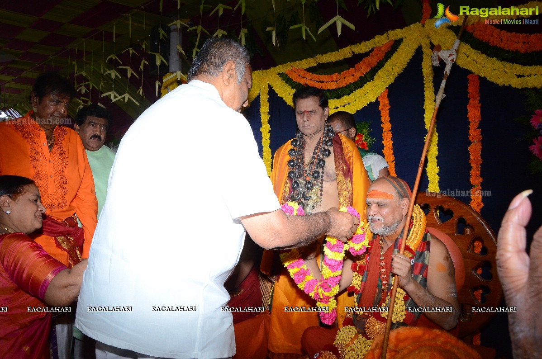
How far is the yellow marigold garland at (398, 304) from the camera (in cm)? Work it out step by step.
Opposite edges: (398, 287), (398, 321)
Actual size ≈ 20.0 cm
Size in pixels = 321 − 287 = 34 px
Focal length ≈ 380 px
Depth = focal length × actual size ÷ size in pixels = 380 × 20.0 ÷ 34 = 223.5 cm
